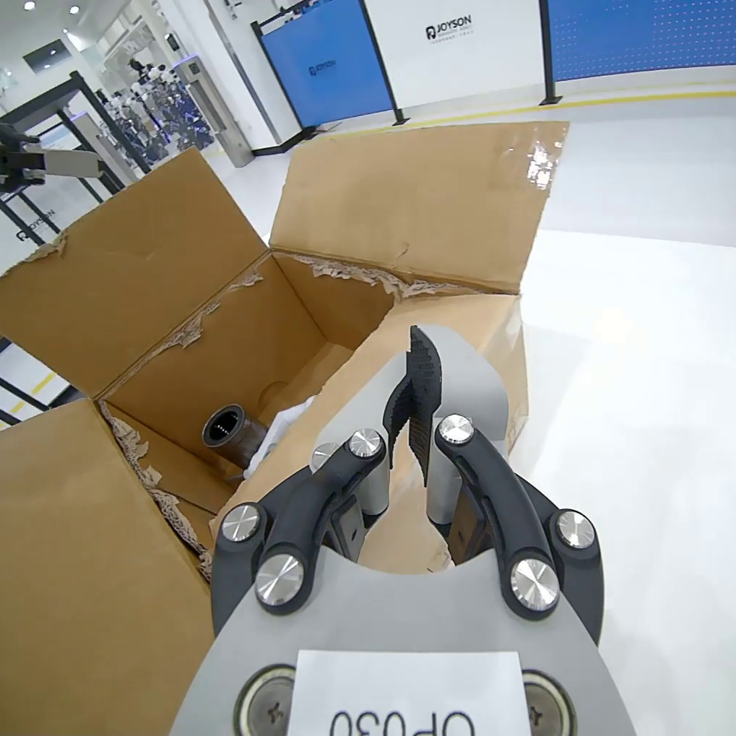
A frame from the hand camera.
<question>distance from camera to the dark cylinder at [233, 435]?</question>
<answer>The z-distance from the camera to the dark cylinder at [233, 435] is 0.344 m.</answer>
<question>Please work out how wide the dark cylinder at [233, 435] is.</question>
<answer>Side to side, the width of the dark cylinder at [233, 435] is about 0.060 m.</answer>
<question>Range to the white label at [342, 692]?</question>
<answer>The white label at [342, 692] sits 0.047 m from the camera.</answer>
